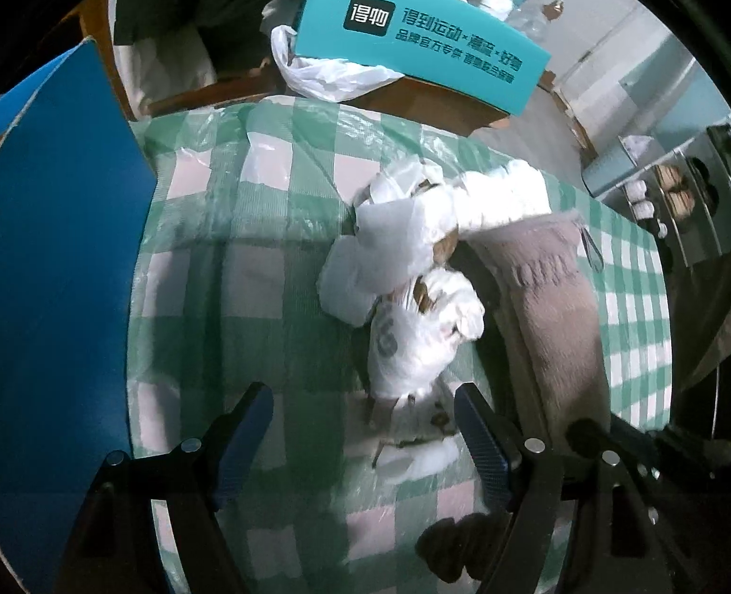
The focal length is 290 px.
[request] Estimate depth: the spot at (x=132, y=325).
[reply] approximately 11.7 cm
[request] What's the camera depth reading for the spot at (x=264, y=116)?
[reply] approximately 14.5 cm
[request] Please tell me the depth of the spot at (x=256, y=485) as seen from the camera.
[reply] approximately 10.8 cm
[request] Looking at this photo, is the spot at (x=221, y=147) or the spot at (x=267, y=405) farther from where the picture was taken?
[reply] the spot at (x=221, y=147)
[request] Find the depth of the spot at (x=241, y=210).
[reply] approximately 13.2 cm
